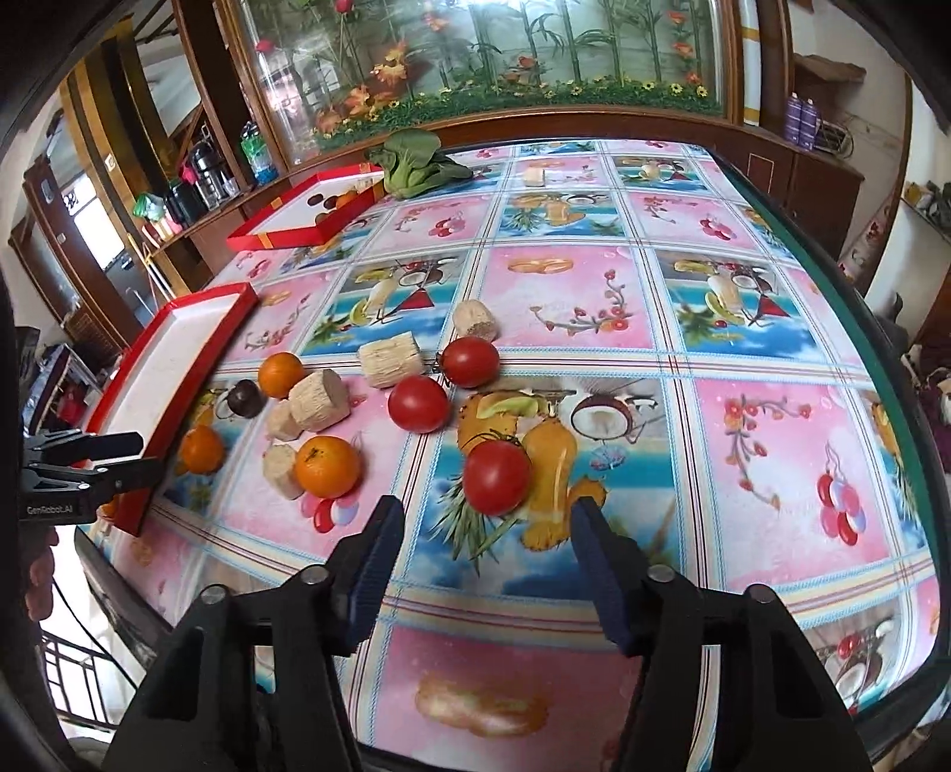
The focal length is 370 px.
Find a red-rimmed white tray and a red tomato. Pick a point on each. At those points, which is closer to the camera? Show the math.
Red-rimmed white tray: pixel (202, 322), depth ≈ 35.0 cm
Red tomato: pixel (497, 472), depth ≈ 15.4 cm
Compare the depths: 15.4 < 35.0
Closer: red tomato
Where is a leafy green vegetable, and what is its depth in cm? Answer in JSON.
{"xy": [411, 159], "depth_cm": 40.0}
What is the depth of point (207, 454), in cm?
20.2
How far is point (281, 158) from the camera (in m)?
1.088
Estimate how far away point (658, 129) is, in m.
0.886
